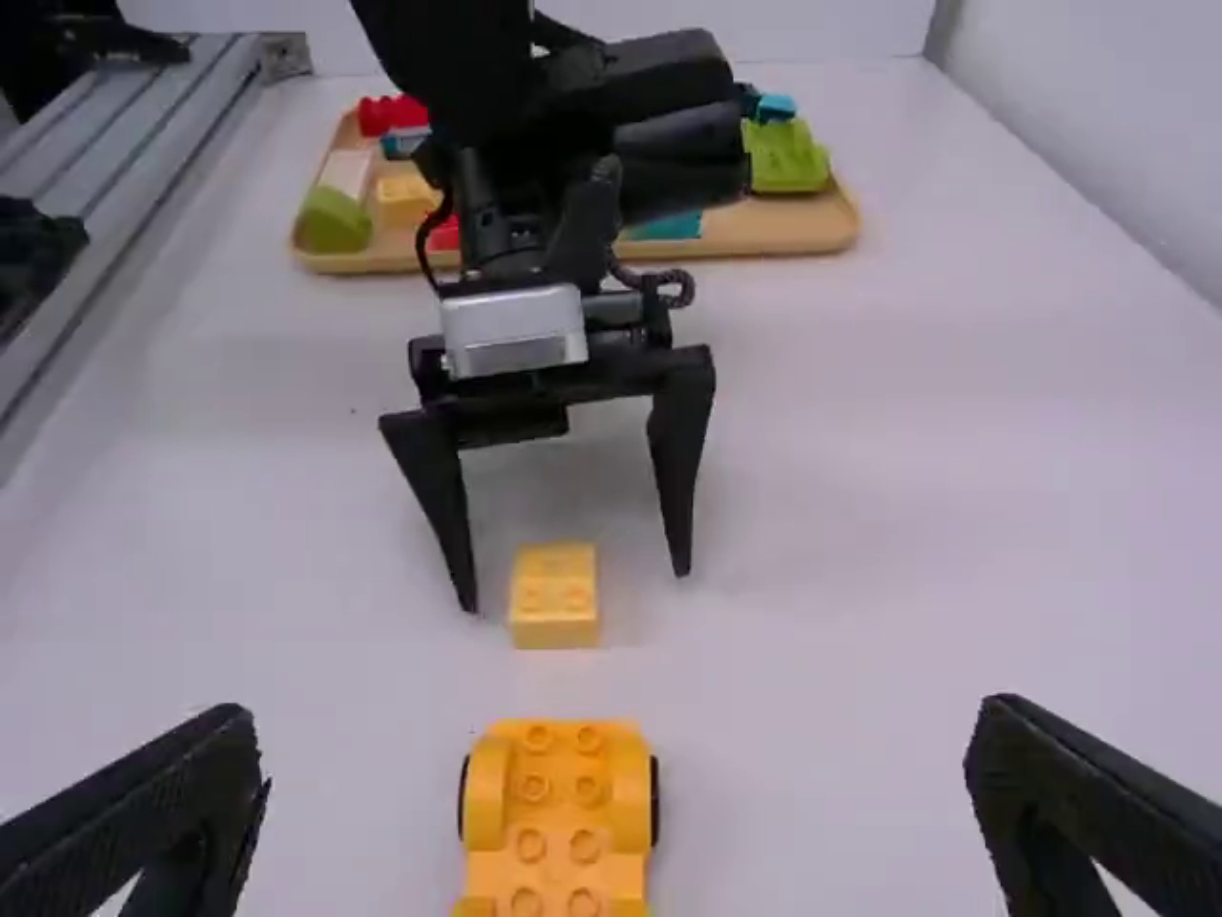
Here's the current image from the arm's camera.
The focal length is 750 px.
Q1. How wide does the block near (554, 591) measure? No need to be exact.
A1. About 3 cm across.

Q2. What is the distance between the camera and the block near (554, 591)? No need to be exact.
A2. Depth: 28 cm.

